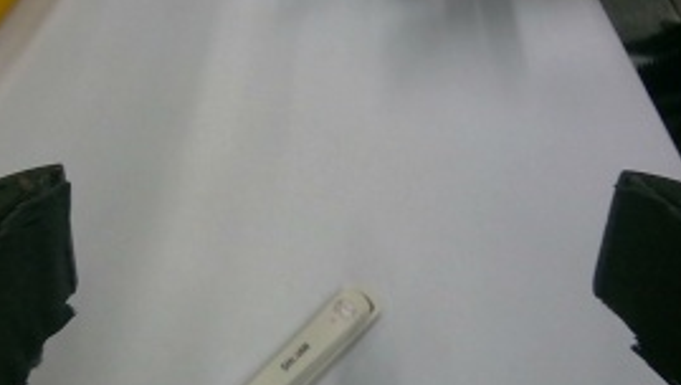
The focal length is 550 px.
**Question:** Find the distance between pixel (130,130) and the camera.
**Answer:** approx. 24.2 centimeters

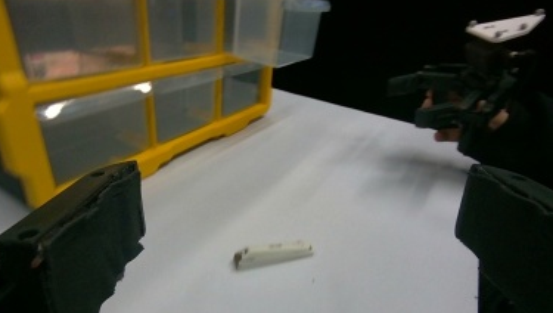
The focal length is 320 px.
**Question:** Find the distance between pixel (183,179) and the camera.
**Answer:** approx. 37.3 centimeters

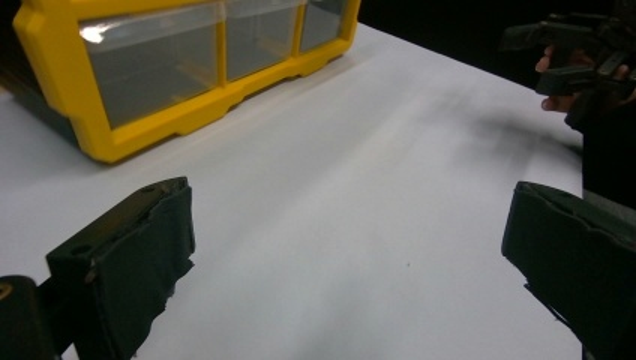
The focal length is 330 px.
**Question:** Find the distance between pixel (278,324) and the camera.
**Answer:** approx. 19.1 centimeters

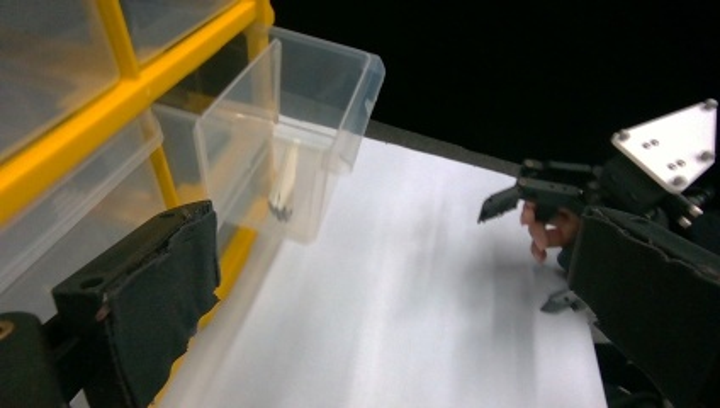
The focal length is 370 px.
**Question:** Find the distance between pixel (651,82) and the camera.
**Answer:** approx. 112.8 centimeters

